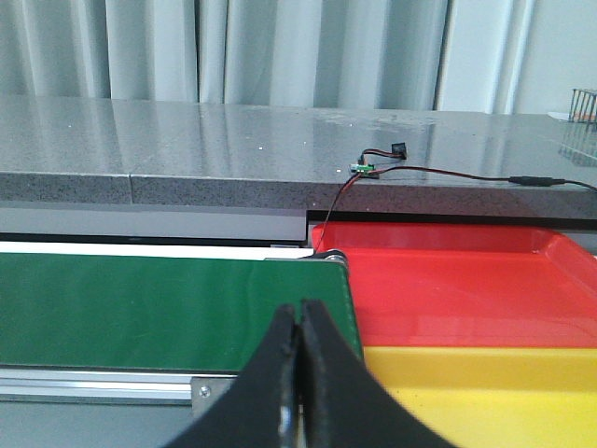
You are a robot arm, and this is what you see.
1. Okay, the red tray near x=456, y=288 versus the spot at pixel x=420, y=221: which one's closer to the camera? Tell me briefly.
Going with the red tray near x=456, y=288.
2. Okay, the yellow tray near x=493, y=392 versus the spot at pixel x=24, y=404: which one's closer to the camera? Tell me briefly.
Going with the spot at pixel x=24, y=404.
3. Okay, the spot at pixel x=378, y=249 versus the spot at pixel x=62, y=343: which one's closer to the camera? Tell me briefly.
Going with the spot at pixel x=62, y=343.
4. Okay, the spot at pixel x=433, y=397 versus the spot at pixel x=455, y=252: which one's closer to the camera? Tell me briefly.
Going with the spot at pixel x=433, y=397.
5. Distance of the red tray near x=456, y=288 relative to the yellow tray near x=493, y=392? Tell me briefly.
roughly 16.3 cm
